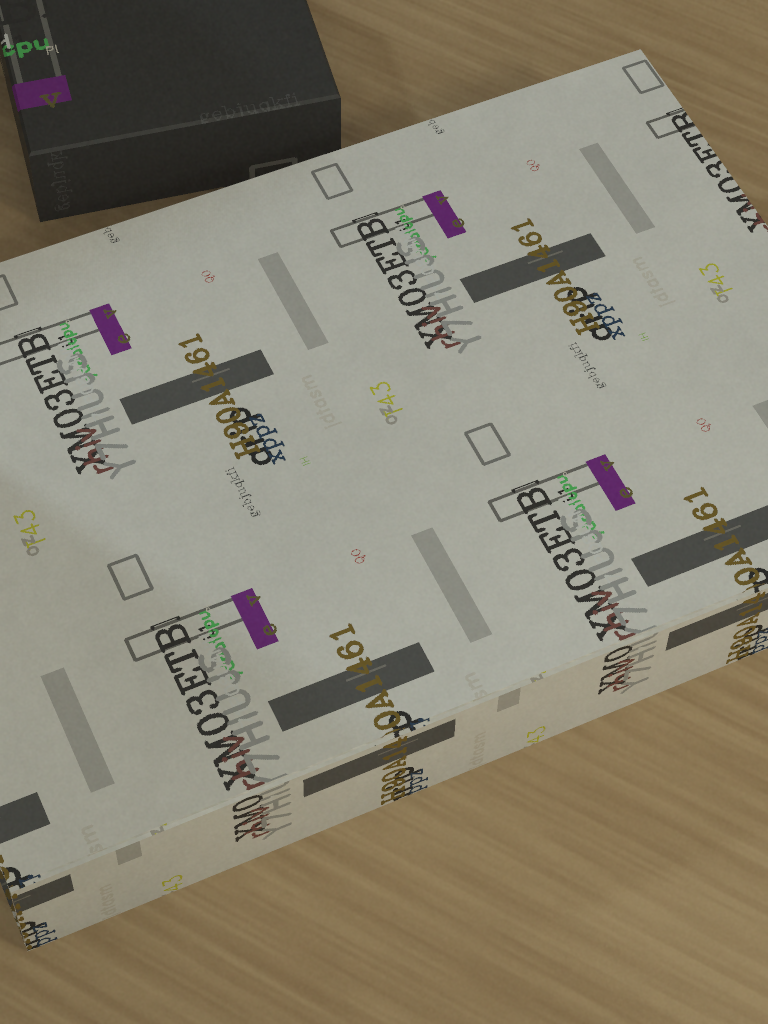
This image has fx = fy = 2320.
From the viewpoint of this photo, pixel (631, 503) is 54.1 centimetres away.
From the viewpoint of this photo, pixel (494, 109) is 60.9 centimetres away.
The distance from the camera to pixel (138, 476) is 54.3 centimetres.
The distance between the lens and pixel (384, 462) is 54.6 centimetres.
